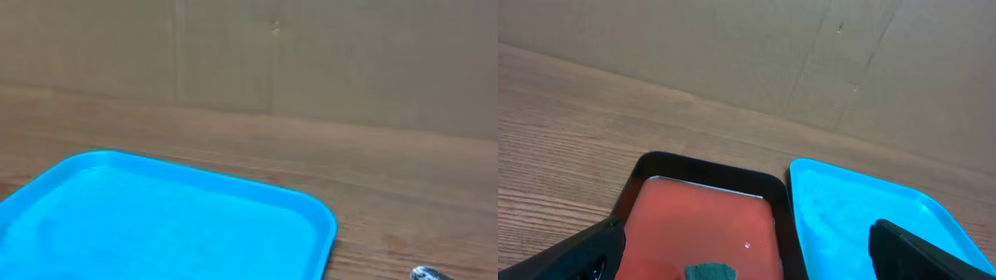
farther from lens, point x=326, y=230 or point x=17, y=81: point x=17, y=81
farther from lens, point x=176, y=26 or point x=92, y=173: point x=176, y=26
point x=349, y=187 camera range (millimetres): 470
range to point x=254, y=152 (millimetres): 537
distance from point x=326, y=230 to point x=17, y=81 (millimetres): 622
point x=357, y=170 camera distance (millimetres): 497
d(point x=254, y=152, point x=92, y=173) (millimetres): 188
